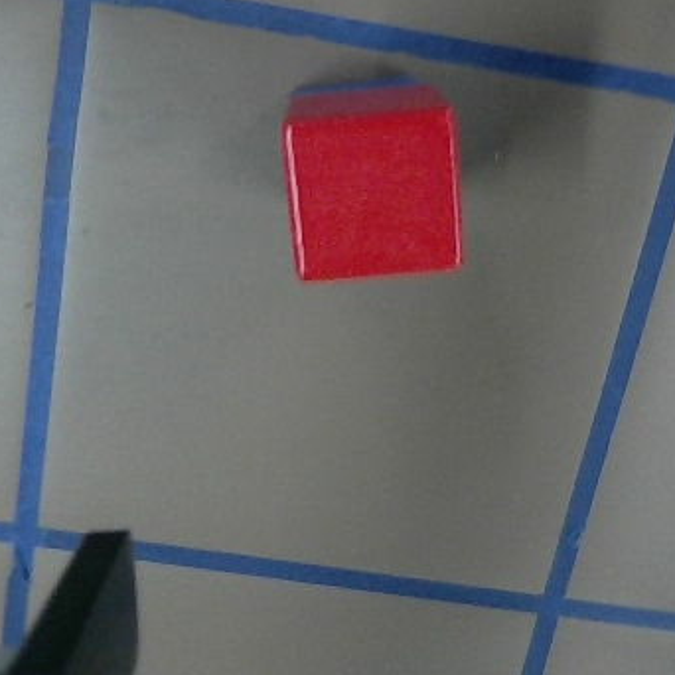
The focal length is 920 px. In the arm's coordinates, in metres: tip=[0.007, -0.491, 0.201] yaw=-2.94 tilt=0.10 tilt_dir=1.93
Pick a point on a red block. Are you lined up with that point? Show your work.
Red block: pixel (368, 149)
Spot straight below the gripper: (361, 250)
Error right in the picture ≈ 0.000 m
Error up in the picture ≈ 0.053 m
Picture right, in the arm's axes = (cos(yaw), sin(yaw)) = (cos(-2.94), sin(-2.94)) = (-0.980, -0.200)
Picture up, in the arm's axes = (-sin(yaw), cos(yaw)) = (0.200, -0.980)
Move = error right × picture right + error up × picture up = 0.000 × (-0.980, -0.200) + 0.053 × (0.200, -0.980) = (0.011, -0.052) m
New position = tip + move = (0.007, -0.491) + (0.011, -0.052) = (0.018, -0.543) m
Length of the move = √(0.011² + (-0.052)²) = 0.053 m
Lined up (within 0.02 m)? 0.053 ≥ 0.02, so no
